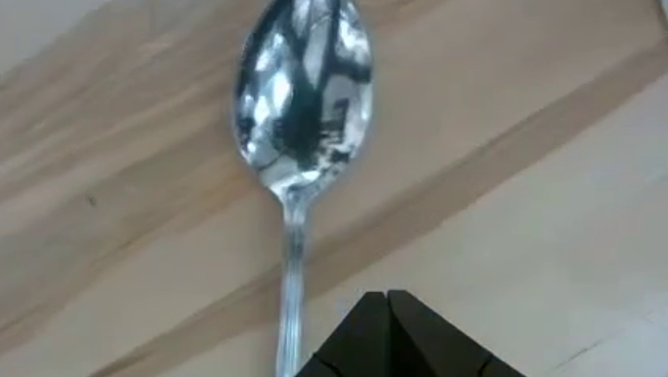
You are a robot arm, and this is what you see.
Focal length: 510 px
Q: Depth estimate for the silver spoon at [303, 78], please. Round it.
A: about 0.14 m
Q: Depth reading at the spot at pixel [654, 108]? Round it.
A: about 0.17 m
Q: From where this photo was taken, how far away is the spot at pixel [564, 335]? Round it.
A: about 0.19 m
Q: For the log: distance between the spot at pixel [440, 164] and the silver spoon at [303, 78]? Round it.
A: about 0.06 m
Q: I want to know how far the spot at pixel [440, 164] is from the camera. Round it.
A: about 0.17 m
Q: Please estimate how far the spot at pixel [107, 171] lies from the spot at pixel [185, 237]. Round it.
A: about 0.03 m
